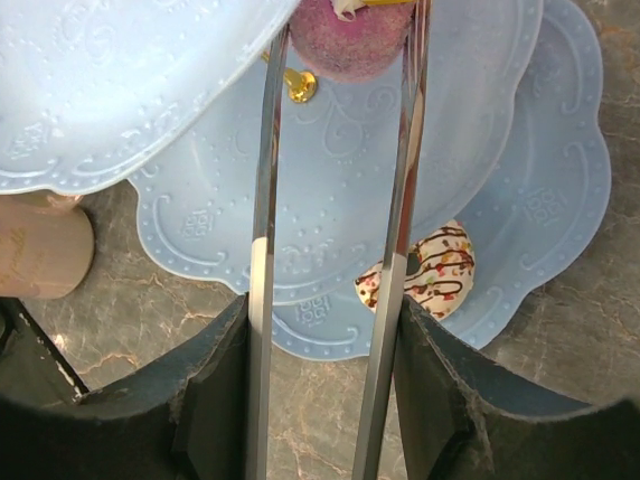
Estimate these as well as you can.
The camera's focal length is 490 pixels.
**Is the surface at x=579, y=369 nearer to the camera than the surface at x=133, y=13, or the other way round?**
the surface at x=133, y=13

**Need depth of the surface at x=265, y=44 from the camera.**
9.5 cm

**the surface at x=469, y=438 further than 3 cm from cam
True or false?**
true

**In this image, is the surface at x=528, y=19 over 10 cm away from the camera? True or false?**
true

**Tell which is farther away: the surface at x=28, y=226 or the surface at x=67, y=467.**
the surface at x=28, y=226

**how far apart the surface at x=469, y=438 and the surface at x=579, y=369**
21.5 cm

**What's the 3D distance the surface at x=265, y=44 to the surface at x=67, y=467?**
7.8 cm

